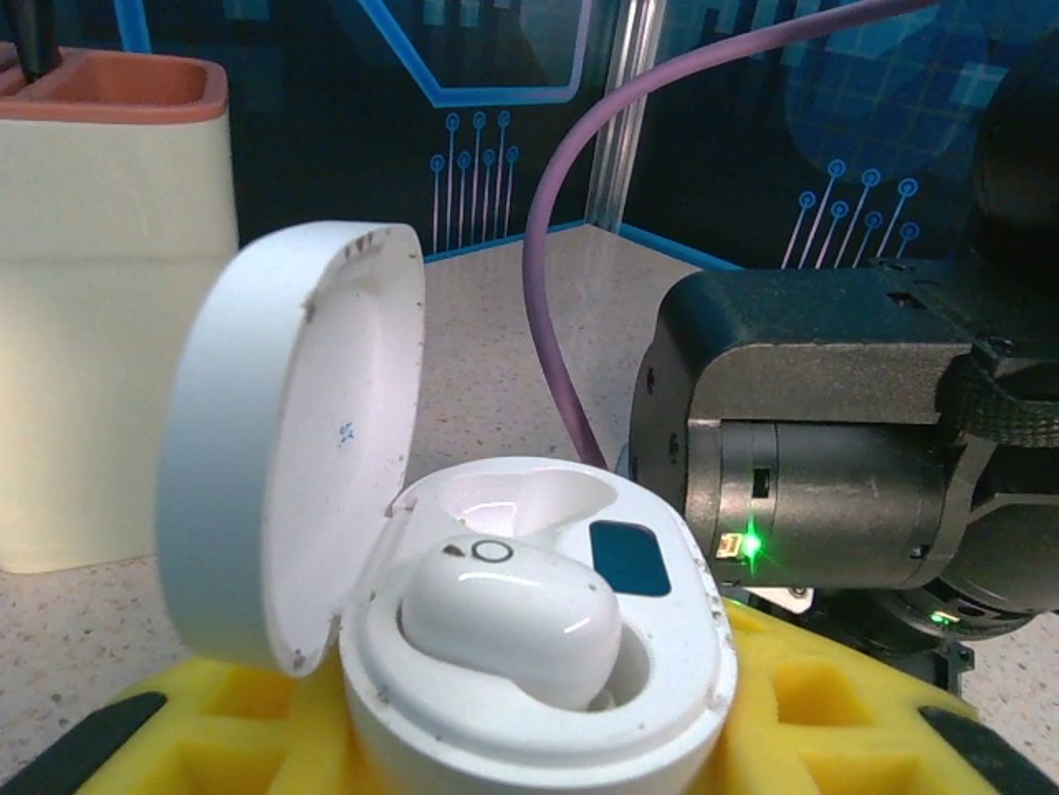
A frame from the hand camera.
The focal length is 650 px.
Slicing the image top to bottom at a point between the glossy white earbud seen at column 517, row 611 and the lid seen at column 244, row 497, would the lid seen at column 244, row 497 be in the right or left half?
left
Is it true that the lid seen at column 244, row 497 is anywhere but the left half of the image?
no
